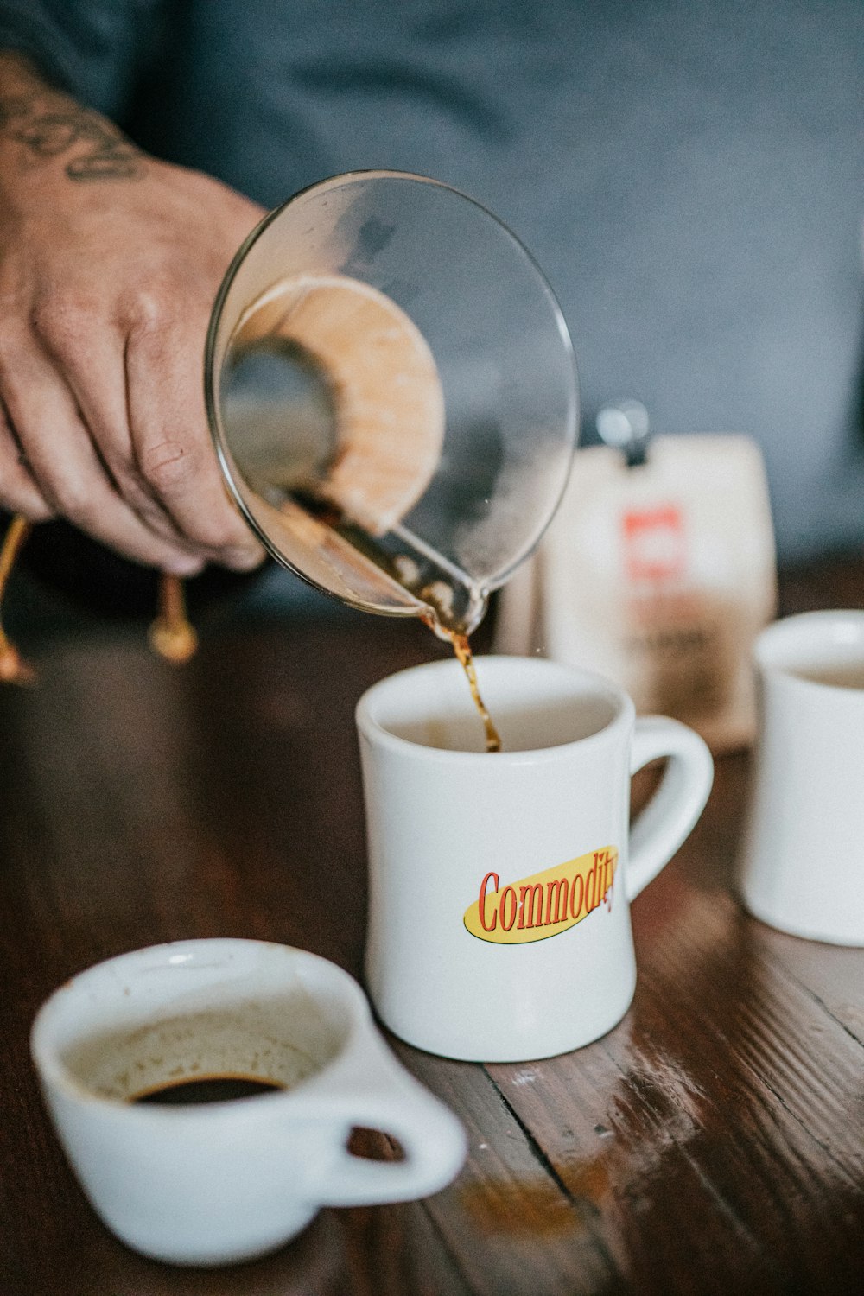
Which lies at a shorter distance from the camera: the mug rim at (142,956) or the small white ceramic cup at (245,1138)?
It's the small white ceramic cup.

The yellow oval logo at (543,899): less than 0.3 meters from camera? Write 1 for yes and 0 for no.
0

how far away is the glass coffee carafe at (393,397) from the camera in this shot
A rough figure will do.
Maybe 58 centimeters.

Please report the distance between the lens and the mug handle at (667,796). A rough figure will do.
53 centimeters.

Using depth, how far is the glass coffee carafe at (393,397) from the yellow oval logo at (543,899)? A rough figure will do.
About 19 centimeters apart.

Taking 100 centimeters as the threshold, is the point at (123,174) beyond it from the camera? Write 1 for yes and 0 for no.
0

